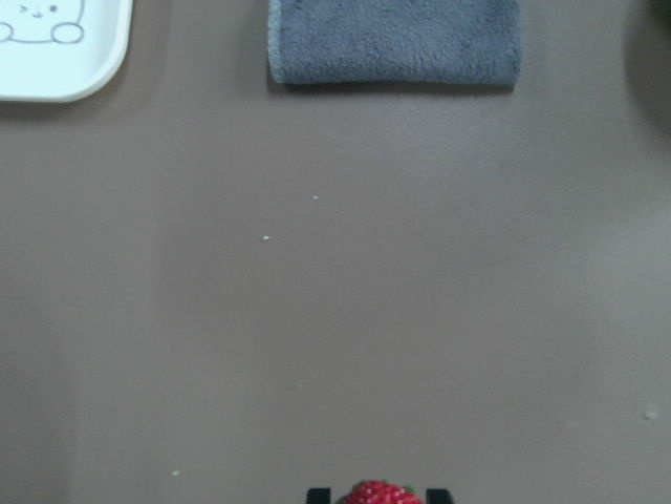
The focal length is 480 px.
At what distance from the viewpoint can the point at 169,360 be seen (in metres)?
0.24

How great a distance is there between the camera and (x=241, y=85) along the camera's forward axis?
253mm

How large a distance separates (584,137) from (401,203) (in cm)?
9.4

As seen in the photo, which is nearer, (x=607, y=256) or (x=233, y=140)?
(x=607, y=256)

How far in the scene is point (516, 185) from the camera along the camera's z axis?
0.770 feet

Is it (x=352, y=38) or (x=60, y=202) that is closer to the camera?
(x=352, y=38)

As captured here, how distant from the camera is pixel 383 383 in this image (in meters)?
0.23

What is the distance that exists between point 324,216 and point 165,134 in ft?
0.31

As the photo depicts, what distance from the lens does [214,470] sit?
0.754 feet

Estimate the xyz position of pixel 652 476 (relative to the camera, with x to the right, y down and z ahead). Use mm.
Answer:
(140, 100, 214)

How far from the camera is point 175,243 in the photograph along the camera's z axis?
24.5cm

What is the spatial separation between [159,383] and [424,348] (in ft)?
0.42

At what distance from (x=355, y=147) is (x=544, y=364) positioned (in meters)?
0.14

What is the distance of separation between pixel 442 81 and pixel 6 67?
236mm

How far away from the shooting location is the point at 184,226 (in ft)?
0.81

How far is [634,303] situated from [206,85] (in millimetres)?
236

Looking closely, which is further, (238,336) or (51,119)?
(51,119)

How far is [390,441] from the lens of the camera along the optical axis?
0.737 ft

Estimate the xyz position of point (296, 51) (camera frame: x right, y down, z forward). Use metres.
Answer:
(-0.020, -0.096, 0.235)

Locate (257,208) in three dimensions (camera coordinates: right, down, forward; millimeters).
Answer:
(-40, -21, 244)

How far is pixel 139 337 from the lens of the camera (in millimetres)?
241
